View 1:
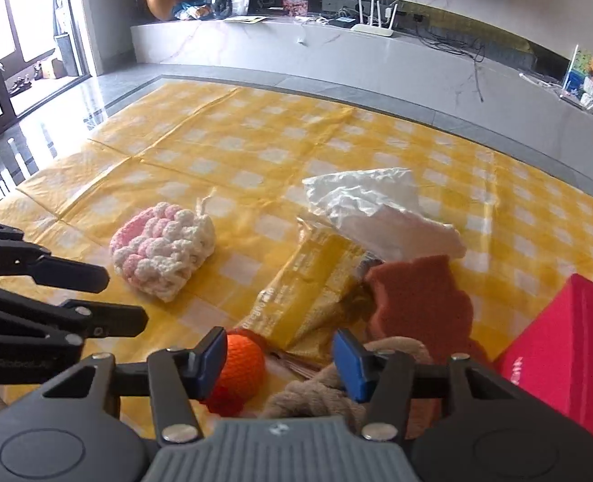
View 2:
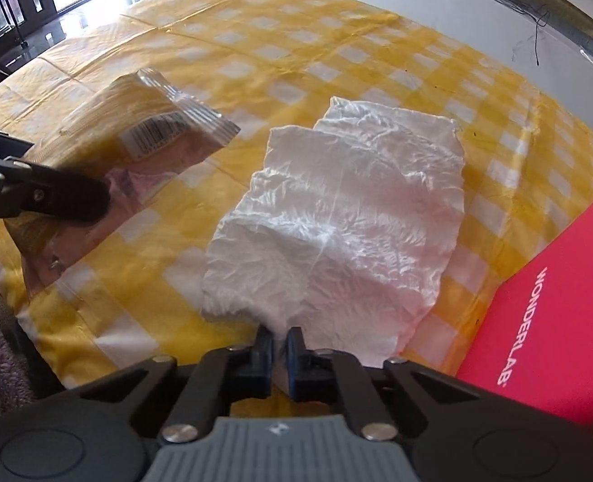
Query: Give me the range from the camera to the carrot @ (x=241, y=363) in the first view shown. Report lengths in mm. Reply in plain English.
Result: The carrot @ (x=241, y=363) in the first view shown appears at a camera distance of 197 mm.
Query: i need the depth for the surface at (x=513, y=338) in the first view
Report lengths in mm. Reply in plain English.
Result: As far as I can tell, the surface at (x=513, y=338) in the first view is 244 mm from the camera.
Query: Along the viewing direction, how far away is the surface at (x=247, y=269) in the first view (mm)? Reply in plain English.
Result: Along the camera's viewing axis, the surface at (x=247, y=269) in the first view is 291 mm out.
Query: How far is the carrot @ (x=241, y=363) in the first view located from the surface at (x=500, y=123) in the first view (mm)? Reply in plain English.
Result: distance from the carrot @ (x=241, y=363) in the first view to the surface at (x=500, y=123) in the first view is roughly 1676 mm
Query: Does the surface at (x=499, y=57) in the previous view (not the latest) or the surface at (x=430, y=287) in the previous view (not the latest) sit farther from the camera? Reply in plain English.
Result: Of the surface at (x=499, y=57) in the previous view (not the latest) and the surface at (x=430, y=287) in the previous view (not the latest), the more remote from the camera is the surface at (x=499, y=57) in the previous view (not the latest).
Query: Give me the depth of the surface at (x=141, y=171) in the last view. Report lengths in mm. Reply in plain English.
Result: The surface at (x=141, y=171) in the last view is at a depth of 136 mm.
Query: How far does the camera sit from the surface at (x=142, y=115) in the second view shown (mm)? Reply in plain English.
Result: The depth of the surface at (x=142, y=115) in the second view shown is 129 mm.
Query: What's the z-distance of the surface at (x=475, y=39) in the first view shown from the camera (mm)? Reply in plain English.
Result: The surface at (x=475, y=39) in the first view shown lies at roughly 1345 mm from the camera.
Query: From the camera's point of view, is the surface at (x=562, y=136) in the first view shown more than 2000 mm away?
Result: No.
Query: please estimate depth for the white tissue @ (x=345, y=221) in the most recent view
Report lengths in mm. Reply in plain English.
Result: The distance from the camera to the white tissue @ (x=345, y=221) in the most recent view is 164 mm.
